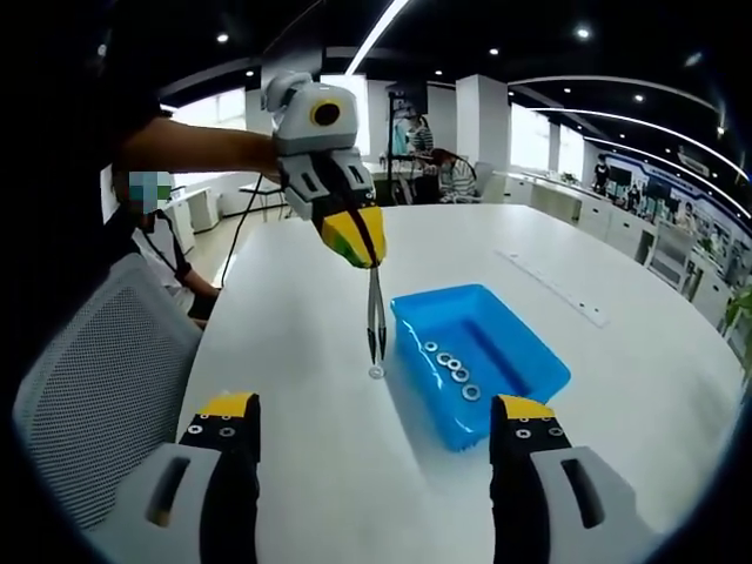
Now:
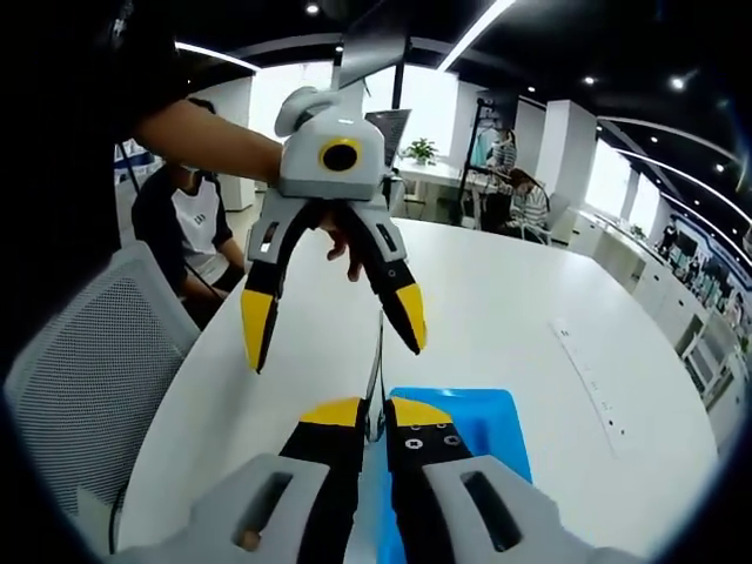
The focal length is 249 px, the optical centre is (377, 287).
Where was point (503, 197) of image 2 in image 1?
[430, 178]
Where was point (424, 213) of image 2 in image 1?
hidden
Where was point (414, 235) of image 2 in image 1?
hidden
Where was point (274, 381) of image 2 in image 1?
[286, 340]
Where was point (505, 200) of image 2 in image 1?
[433, 180]
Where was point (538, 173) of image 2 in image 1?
[459, 148]
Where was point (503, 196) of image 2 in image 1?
[430, 177]
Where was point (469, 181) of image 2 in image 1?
[395, 171]
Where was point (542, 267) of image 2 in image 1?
[479, 218]
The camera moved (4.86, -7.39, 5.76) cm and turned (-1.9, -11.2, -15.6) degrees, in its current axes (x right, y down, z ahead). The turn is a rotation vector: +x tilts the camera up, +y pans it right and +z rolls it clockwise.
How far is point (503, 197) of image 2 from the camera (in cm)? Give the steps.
Match in image 1: (430, 178)
Lens distortion: too large to triangulate
Depth ≈ 205.6 cm
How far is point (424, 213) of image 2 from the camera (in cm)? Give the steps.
Match in image 1: hidden, so can't triangulate
Depth ≈ 292.1 cm
